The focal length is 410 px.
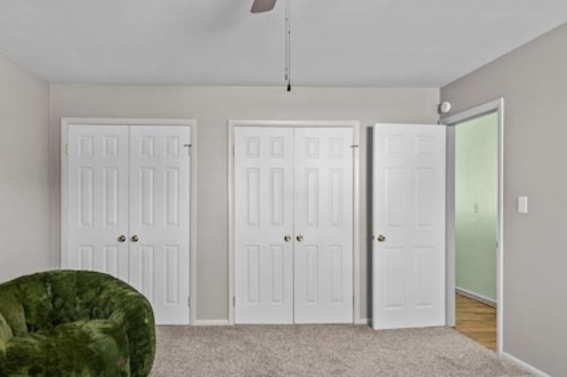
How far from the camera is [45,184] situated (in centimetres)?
367

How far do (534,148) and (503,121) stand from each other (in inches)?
15.4

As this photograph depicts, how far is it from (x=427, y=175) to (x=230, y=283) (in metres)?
2.20

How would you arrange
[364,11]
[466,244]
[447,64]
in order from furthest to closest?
[466,244]
[447,64]
[364,11]

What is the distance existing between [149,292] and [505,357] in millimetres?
3110

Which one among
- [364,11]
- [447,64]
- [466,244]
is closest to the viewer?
[364,11]

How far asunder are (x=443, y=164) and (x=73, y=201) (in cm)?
367

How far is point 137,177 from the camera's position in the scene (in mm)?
3896

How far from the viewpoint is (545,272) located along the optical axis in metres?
3.01

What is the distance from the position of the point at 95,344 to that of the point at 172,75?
96.7 inches

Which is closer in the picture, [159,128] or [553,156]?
[553,156]

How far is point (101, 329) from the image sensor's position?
2.20 meters

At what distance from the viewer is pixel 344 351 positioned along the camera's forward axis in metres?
3.34

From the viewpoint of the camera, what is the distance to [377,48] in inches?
128

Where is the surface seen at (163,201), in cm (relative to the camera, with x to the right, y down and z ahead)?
(-121, 14, 391)

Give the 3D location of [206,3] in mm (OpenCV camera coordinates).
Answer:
(-460, -1078, 2422)

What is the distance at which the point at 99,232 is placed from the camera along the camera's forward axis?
381 centimetres

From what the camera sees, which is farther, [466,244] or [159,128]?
[466,244]

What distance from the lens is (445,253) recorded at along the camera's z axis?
4.21m

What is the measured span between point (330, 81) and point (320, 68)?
423mm

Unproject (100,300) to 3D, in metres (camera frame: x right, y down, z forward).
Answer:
(-1.30, 0.80, 2.70)

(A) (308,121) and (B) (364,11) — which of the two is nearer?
(B) (364,11)

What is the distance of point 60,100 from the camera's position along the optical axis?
386 centimetres
